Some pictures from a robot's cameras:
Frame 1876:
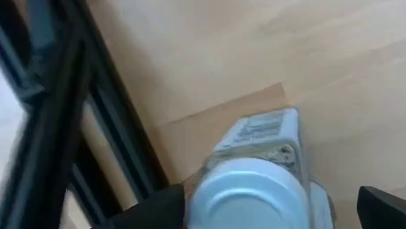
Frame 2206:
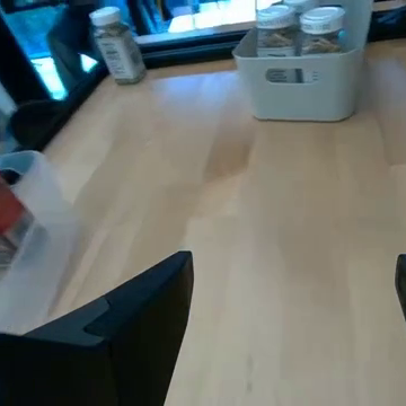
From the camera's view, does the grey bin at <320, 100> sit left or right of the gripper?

right

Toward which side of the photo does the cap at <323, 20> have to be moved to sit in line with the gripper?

left

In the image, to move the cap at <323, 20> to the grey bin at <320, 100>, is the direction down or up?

down

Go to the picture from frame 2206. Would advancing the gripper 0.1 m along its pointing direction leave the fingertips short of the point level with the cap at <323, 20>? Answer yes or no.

yes

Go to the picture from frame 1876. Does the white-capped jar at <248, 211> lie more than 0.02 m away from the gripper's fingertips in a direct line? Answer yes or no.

no

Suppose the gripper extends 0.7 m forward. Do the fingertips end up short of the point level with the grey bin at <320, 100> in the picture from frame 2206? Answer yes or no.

no

